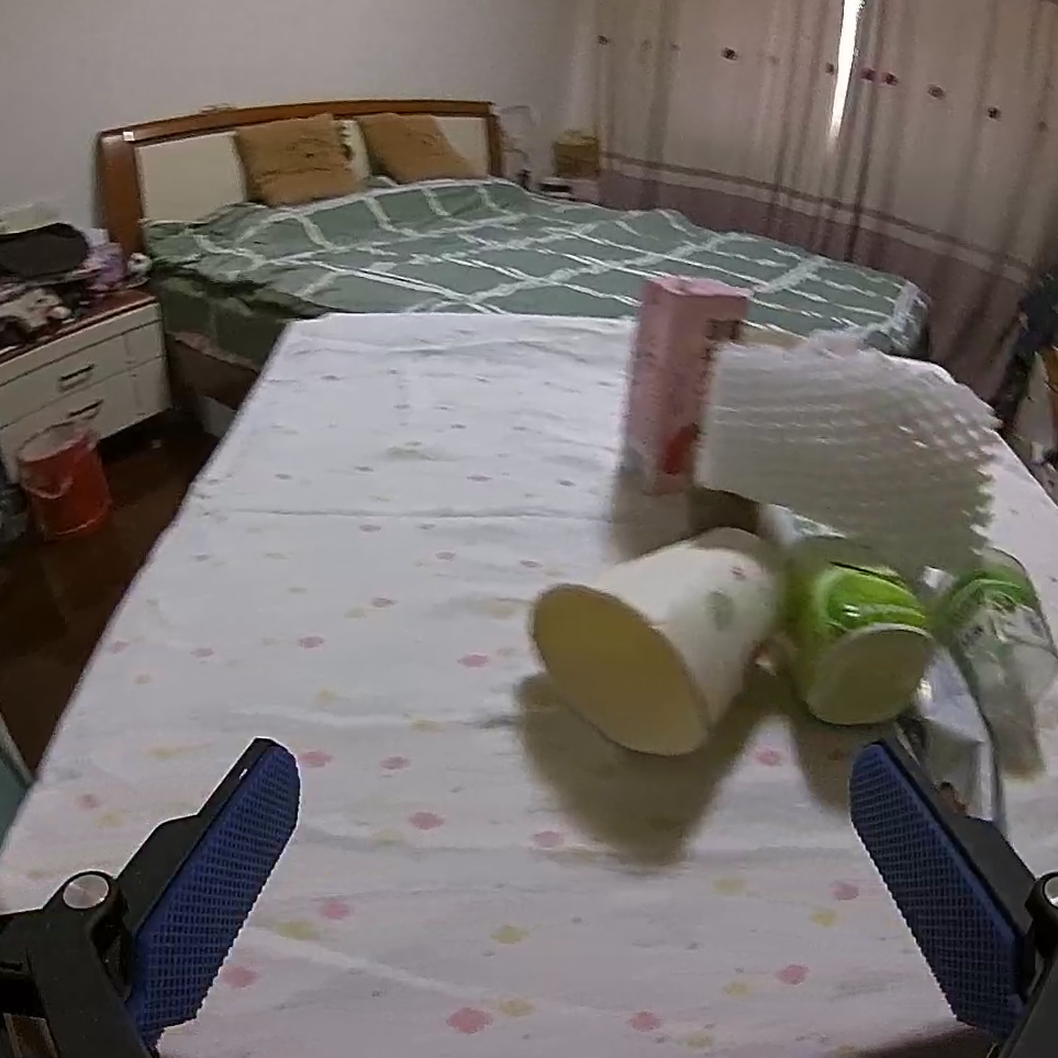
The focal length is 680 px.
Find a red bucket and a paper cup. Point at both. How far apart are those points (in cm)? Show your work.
Red bucket: at (60, 461), depth ≈ 137.1 cm
Paper cup: at (653, 650), depth ≈ 22.4 cm
Difference in the image plane ≈ 135.9 cm
Depth difference = 137.1 - 22.4 = 114.7 cm
Total distance = √(difference in the image plane² + depth difference²) = √(135.9² + 114.7²) = 177.8 cm
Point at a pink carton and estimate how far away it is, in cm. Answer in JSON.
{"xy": [689, 318], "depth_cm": 34.9}
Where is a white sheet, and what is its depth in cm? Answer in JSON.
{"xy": [530, 962], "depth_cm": 18.7}
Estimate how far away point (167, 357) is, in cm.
175.3
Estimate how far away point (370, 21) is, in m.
2.07
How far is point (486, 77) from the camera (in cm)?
270.7
